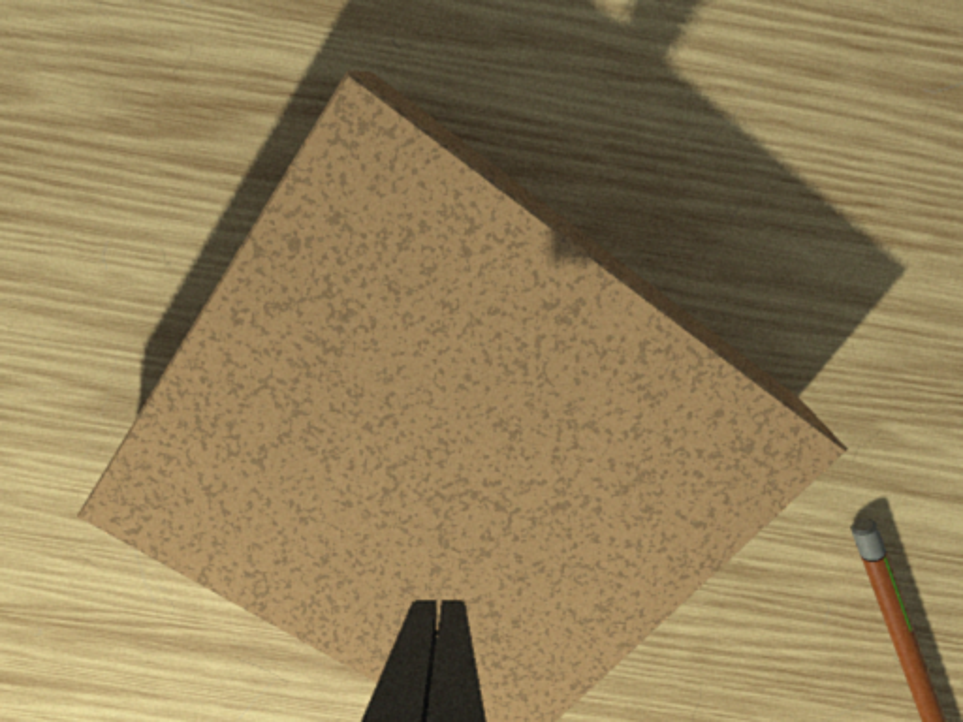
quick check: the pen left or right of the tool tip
Right
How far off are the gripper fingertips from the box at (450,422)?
4.9 cm
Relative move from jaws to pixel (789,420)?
Right by 8.2 cm, up by 2.1 cm, forward by 4.4 cm
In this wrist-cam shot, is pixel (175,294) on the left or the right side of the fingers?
Left
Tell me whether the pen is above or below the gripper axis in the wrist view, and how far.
Down by 5.9 cm
